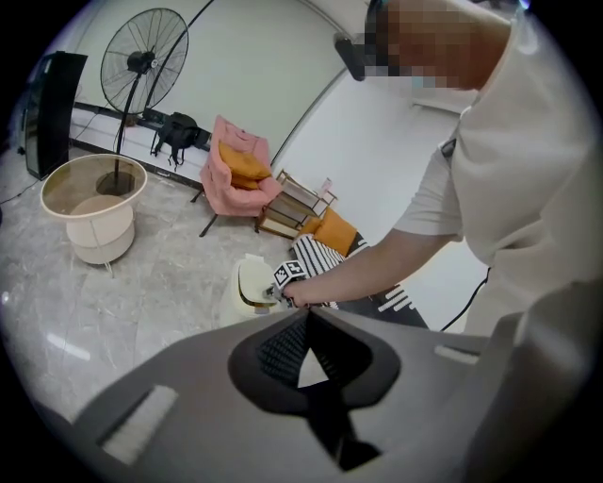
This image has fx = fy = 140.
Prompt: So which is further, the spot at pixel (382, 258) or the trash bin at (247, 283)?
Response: the trash bin at (247, 283)

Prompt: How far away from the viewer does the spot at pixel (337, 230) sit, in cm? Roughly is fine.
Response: 146 cm

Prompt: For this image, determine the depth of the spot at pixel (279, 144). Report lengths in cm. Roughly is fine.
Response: 156 cm

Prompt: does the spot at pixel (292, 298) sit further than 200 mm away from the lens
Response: yes

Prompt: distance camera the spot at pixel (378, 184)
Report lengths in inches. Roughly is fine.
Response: 65 in

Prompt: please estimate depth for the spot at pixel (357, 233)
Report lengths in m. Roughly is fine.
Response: 1.69 m

